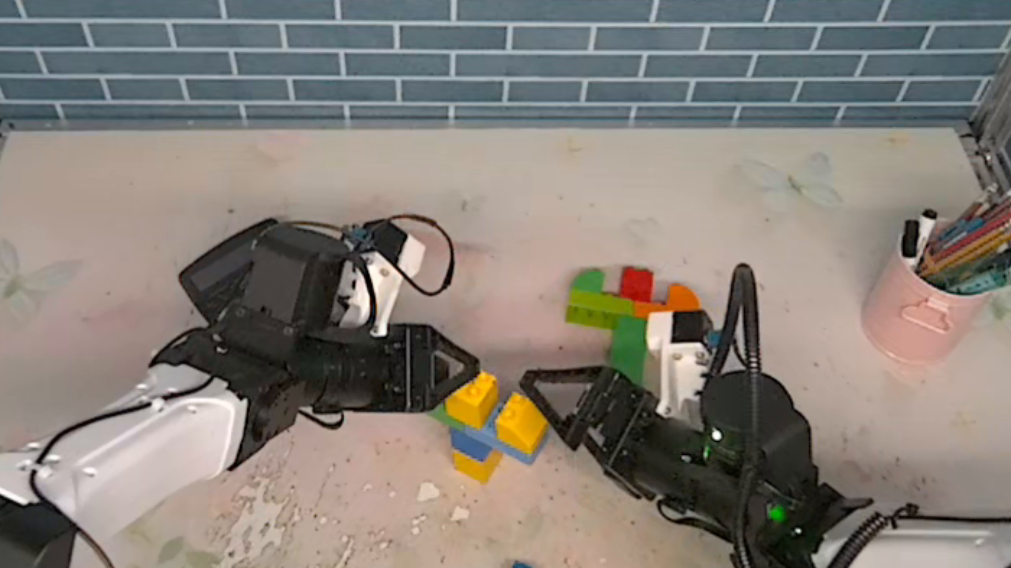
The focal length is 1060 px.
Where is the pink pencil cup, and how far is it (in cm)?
(917, 320), 98.3 cm
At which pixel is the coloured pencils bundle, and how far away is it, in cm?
(971, 253), 96.6 cm
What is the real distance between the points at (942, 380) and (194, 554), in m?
0.720
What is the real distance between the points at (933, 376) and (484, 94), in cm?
56.4
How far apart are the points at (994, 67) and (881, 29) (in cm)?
15.9
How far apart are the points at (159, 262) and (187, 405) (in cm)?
52.5
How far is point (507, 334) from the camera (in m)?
1.058
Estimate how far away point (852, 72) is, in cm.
122.6
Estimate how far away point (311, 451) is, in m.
0.971
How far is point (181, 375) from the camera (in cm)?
64.2
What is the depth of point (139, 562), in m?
0.907
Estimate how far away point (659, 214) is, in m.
1.155
